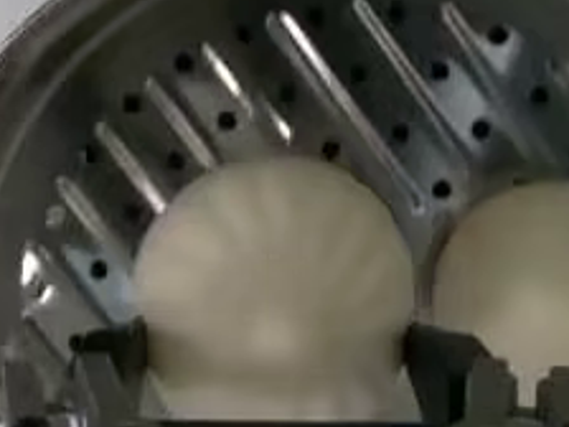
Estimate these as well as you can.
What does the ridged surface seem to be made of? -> It seems to be made of shiny metal.
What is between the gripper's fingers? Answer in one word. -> Bun
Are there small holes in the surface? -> Yes, the surface has many small dark holes.
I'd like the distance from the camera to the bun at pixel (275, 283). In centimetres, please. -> 22.9
